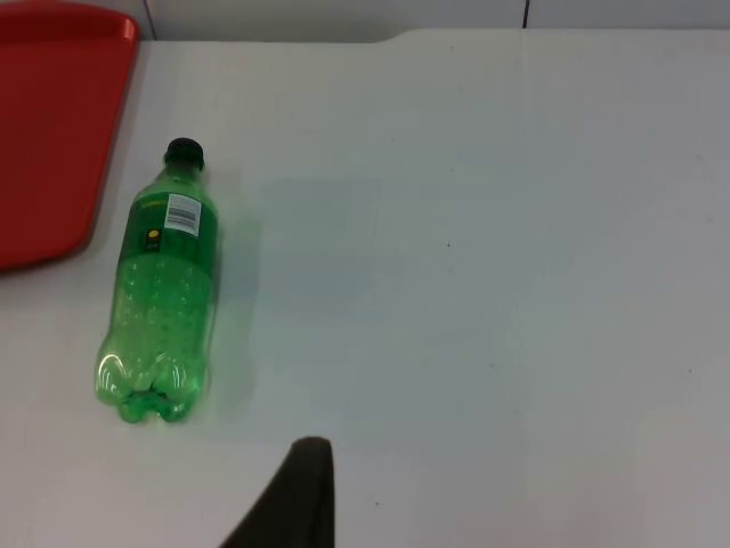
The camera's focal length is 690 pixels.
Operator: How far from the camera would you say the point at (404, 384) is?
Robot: ~0.455 m
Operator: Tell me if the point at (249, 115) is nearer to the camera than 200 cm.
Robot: yep
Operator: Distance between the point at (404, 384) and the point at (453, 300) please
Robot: ~0.079 m
